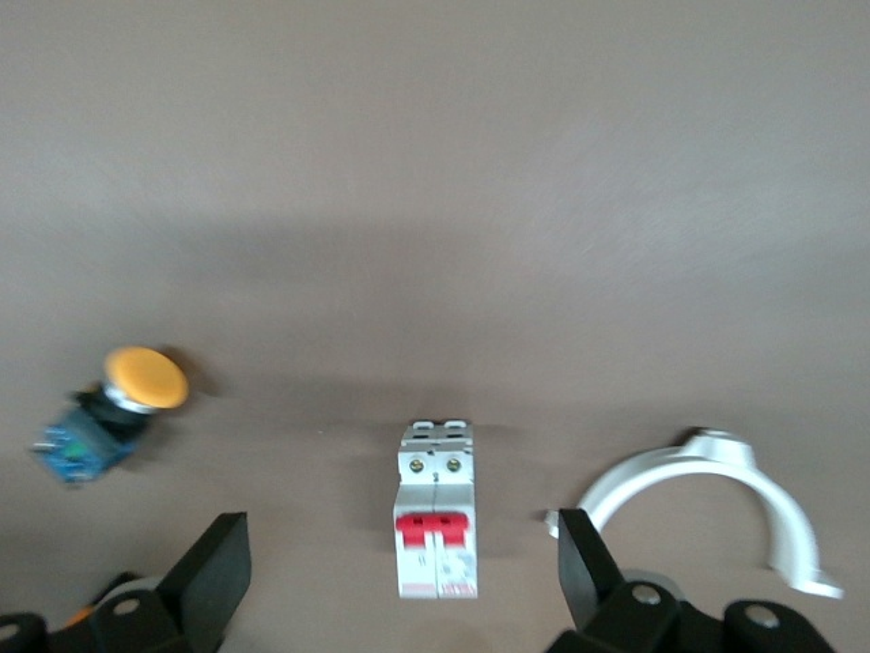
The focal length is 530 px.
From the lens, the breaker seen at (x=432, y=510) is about 0.232 m away.
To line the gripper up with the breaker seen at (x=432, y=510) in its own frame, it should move 0.009 m right and 0.028 m down.
